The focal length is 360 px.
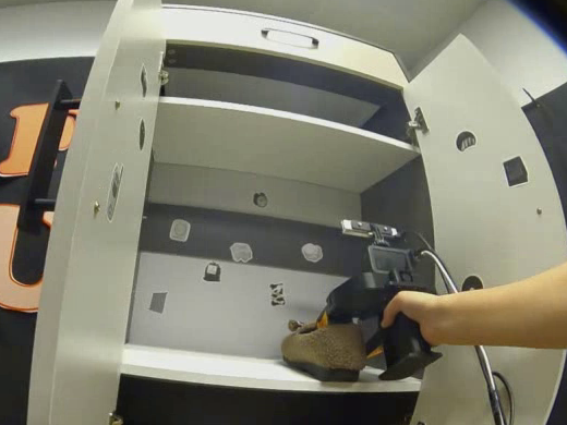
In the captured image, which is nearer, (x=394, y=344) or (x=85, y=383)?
(x=85, y=383)

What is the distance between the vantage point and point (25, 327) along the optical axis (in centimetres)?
68.9

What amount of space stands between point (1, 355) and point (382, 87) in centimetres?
130.9

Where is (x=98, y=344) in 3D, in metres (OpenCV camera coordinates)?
(-0.148, 0.123, 0.236)

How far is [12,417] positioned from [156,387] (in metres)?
0.54

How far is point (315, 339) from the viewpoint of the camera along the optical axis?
508 mm

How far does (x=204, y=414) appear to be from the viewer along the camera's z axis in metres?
0.60

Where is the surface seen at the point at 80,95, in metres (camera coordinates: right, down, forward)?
(-0.603, -0.480, 0.964)

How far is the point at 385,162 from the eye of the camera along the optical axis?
2.779 feet

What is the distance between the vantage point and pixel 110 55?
0.23 meters

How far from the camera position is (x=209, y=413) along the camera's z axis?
1.999ft

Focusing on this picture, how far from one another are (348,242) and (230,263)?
0.34 m

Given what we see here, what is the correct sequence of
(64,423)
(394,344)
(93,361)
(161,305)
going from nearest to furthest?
(64,423) < (93,361) < (394,344) < (161,305)

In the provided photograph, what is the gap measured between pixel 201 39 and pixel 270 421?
3.134 ft

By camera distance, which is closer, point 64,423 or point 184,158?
point 64,423

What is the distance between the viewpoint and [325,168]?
90.6cm

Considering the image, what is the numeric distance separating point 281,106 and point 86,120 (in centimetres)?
81.0

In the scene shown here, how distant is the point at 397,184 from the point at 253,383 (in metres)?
0.64

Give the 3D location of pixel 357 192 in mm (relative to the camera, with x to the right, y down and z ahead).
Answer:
(223, -74, 1031)

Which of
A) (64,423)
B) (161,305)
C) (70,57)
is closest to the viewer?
(64,423)

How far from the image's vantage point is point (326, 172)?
0.93 m

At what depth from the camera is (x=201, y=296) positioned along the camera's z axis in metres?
0.77

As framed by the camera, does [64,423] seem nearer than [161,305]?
Yes
